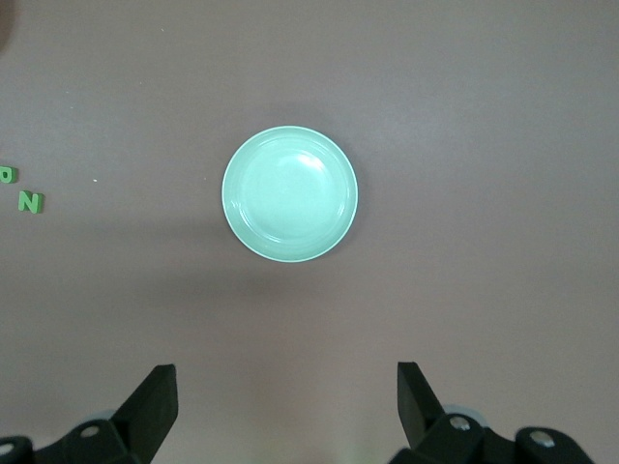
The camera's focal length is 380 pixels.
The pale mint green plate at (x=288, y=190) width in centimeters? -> Just about 19.6 centimeters.
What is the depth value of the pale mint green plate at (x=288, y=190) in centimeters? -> 56.1 centimeters from the camera.
